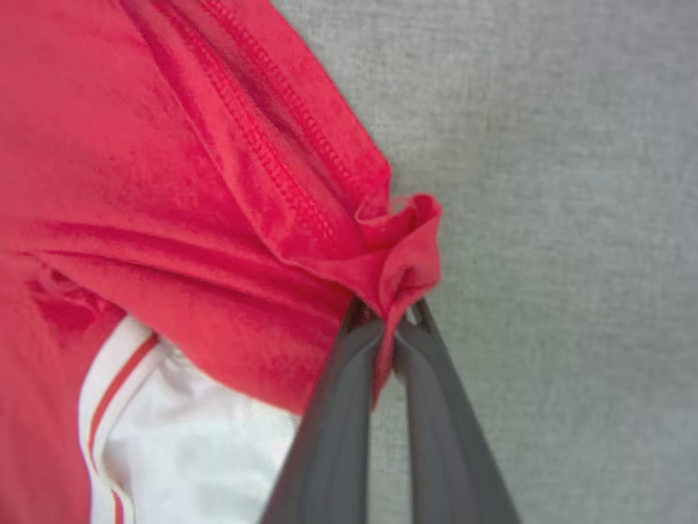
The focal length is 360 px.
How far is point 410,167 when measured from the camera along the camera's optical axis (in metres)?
0.116

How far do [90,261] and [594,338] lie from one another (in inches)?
7.04

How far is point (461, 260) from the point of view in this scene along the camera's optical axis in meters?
0.119

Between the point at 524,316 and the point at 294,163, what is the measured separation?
95 millimetres

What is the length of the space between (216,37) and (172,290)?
0.275 ft

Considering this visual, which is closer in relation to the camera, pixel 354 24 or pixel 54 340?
pixel 354 24

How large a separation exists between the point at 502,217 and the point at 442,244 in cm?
2.2

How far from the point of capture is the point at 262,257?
0.398ft

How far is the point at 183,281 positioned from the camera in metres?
0.125

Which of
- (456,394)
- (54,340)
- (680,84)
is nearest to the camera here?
(456,394)

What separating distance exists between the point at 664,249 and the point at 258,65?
15.0cm

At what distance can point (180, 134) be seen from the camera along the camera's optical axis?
0.121 metres

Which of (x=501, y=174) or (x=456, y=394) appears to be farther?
(x=501, y=174)

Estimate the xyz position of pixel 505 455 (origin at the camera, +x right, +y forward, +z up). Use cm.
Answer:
(5.9, 12.7, -7.3)

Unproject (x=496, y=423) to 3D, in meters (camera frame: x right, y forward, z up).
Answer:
(0.055, 0.129, -0.061)

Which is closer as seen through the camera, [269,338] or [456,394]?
[456,394]

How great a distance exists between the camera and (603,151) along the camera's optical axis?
10.8cm

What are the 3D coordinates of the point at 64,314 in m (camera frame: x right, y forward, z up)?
(-0.104, 0.136, -0.019)

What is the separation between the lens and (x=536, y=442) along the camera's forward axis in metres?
0.128

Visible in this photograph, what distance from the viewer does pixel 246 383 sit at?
0.119m

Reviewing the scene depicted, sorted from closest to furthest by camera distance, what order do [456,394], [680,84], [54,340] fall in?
[456,394] → [680,84] → [54,340]

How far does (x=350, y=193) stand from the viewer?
4.62 inches

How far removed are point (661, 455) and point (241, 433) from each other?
0.523 feet
